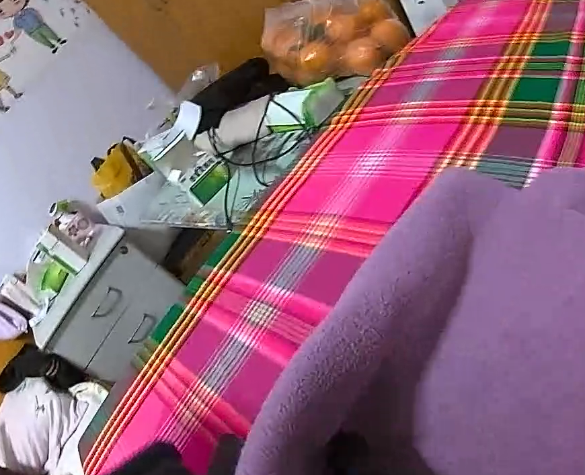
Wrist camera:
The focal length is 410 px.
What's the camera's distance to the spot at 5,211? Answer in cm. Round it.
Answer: The spot at 5,211 sits about 125 cm away.
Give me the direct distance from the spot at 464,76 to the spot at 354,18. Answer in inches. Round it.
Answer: 21 in or so.
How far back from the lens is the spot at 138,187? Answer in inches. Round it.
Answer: Depth: 51 in.
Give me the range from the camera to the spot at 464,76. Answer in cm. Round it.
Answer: Close to 32 cm.
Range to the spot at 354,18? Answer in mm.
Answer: Its depth is about 754 mm.
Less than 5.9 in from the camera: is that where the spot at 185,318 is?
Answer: no
